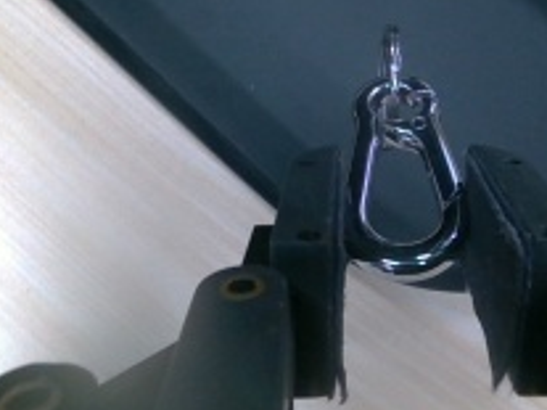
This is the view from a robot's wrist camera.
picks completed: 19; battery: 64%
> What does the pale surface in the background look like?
Light wood grain
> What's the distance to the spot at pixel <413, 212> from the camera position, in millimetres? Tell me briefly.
198 millimeters.
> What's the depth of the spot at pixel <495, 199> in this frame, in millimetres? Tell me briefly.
84 millimeters or so.
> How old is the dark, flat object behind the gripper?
I can't tell its age from the photo.
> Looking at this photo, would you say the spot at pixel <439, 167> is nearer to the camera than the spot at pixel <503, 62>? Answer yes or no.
Yes
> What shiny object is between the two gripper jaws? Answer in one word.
Carabiner
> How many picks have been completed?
19 picks
